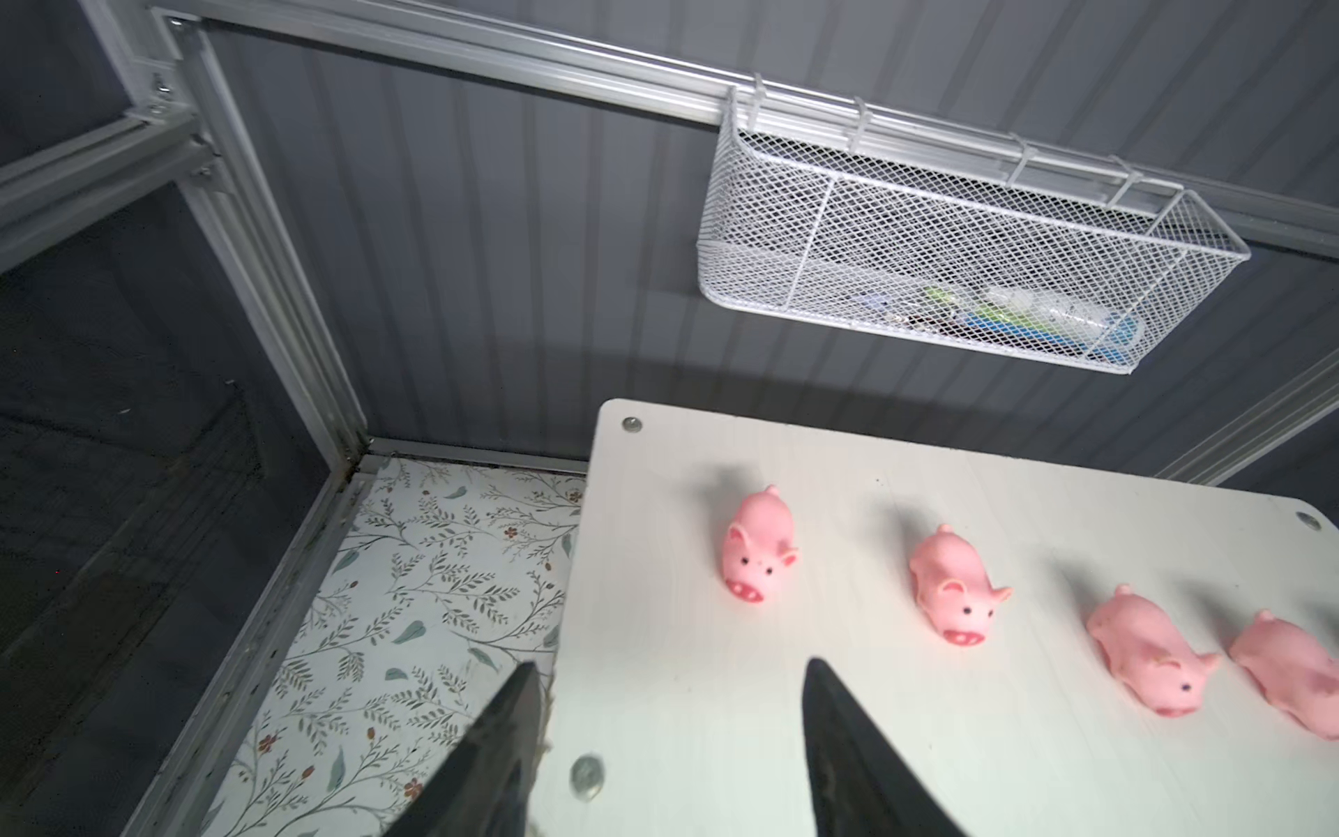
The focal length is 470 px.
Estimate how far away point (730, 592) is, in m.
0.219
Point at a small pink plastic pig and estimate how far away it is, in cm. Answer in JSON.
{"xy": [955, 594], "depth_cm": 21.1}
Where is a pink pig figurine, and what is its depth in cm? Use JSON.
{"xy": [760, 553], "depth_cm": 20.6}
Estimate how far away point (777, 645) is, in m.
0.206
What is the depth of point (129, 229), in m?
0.360
